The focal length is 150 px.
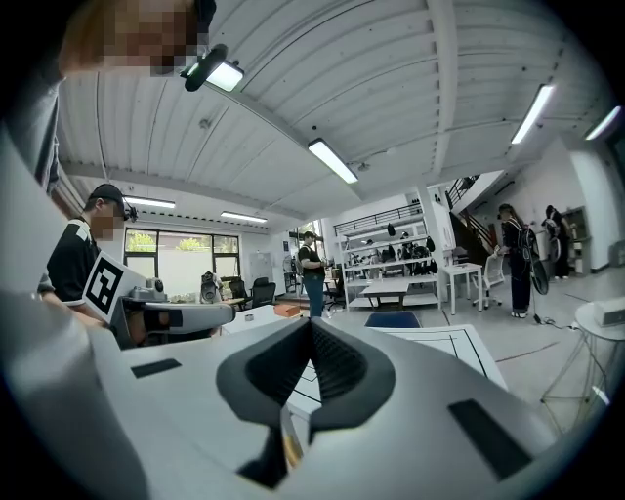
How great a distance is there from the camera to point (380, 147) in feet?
6.53

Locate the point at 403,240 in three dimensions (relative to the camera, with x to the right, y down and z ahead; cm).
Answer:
(173.4, -13.2, 258.2)

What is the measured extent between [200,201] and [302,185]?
7.738 ft

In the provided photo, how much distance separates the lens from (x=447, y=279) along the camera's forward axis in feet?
7.48

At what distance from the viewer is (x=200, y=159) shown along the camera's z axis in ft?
5.44

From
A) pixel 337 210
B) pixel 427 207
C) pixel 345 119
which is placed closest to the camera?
pixel 345 119

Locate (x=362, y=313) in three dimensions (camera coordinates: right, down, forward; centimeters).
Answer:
(103.4, 140.4, 287.3)

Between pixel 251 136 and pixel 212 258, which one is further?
pixel 212 258

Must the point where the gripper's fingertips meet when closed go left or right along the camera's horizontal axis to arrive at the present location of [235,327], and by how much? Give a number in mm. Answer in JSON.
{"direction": "left", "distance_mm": 640}

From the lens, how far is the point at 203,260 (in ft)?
12.95

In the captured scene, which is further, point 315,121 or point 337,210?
point 337,210

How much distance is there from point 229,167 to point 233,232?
3.09 metres

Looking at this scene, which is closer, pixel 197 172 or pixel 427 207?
pixel 197 172

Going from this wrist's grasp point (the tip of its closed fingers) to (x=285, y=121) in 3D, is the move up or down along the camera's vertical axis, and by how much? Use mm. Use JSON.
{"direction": "up", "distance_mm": 1545}

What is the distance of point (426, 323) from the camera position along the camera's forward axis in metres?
1.79

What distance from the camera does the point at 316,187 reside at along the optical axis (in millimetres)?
3084

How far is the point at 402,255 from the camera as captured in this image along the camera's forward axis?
291.1 cm

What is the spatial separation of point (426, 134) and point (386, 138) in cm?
66.6

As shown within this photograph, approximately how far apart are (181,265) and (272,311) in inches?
153.94

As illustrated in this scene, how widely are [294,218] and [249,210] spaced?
1.30 metres

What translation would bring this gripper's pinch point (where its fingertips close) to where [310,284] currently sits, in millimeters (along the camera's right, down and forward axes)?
(-52, 537, 2190)

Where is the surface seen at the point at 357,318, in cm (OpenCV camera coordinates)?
(86.3, 139.8, 265.9)

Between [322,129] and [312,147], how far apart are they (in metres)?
0.43

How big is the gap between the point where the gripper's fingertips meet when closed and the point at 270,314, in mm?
1461

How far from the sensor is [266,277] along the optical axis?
8.472 feet

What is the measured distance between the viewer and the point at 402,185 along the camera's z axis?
2964 millimetres

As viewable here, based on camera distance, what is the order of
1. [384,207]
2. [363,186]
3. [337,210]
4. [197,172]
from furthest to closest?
1. [384,207]
2. [337,210]
3. [363,186]
4. [197,172]
